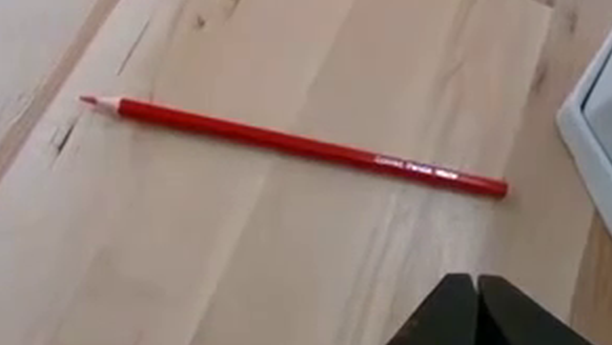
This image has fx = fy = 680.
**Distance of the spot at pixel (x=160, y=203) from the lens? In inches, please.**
I'd estimate 10.7 in.

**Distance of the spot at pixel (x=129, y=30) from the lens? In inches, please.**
I'd estimate 11.7 in.

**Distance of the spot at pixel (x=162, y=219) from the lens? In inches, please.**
I'd estimate 10.6 in.

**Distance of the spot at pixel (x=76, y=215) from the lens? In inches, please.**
I'd estimate 10.5 in.

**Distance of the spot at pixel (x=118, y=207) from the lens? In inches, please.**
I'd estimate 10.6 in.

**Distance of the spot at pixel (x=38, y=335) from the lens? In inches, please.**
I'd estimate 9.9 in.

